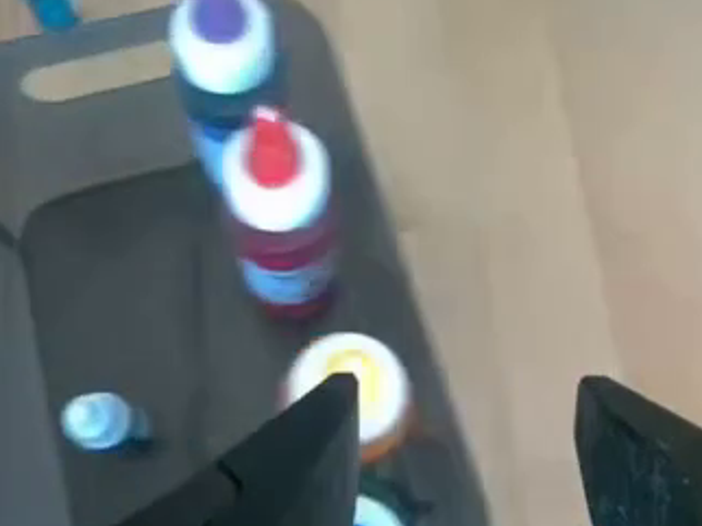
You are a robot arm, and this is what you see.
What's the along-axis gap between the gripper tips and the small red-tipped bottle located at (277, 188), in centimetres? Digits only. 9.7
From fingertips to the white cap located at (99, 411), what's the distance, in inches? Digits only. 6.0
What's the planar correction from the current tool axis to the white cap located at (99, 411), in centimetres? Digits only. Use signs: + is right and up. [-10.3, -5.3]
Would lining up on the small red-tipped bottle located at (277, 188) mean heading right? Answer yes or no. no
